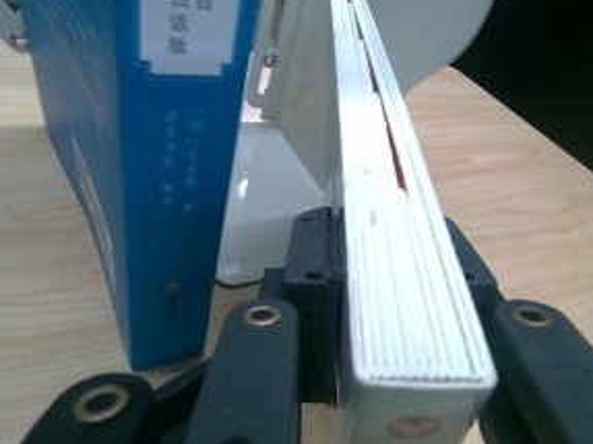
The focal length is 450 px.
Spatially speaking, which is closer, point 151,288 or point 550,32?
point 151,288

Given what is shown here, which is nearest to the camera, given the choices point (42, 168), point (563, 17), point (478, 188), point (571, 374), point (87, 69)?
point (571, 374)

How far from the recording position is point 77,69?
13.8 centimetres

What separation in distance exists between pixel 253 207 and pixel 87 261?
0.287 ft

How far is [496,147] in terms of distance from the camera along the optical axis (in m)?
0.388

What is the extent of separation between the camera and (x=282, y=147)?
30.3 cm

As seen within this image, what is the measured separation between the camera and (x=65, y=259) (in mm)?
202

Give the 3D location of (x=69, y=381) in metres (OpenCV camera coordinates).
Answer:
(-0.081, 0.057, 0.165)

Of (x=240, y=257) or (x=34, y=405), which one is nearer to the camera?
(x=34, y=405)

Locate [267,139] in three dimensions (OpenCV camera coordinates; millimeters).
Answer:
(-19, -56, 306)

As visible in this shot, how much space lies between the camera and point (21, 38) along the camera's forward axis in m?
0.235

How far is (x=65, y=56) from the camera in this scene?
0.483 ft

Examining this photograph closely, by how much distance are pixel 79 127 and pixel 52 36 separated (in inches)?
1.45

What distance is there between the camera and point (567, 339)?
0.209ft

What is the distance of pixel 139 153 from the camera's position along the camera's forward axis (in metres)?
0.108

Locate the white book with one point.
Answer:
[401, 242]

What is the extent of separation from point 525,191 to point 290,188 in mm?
198

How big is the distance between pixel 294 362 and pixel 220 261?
6.30 inches
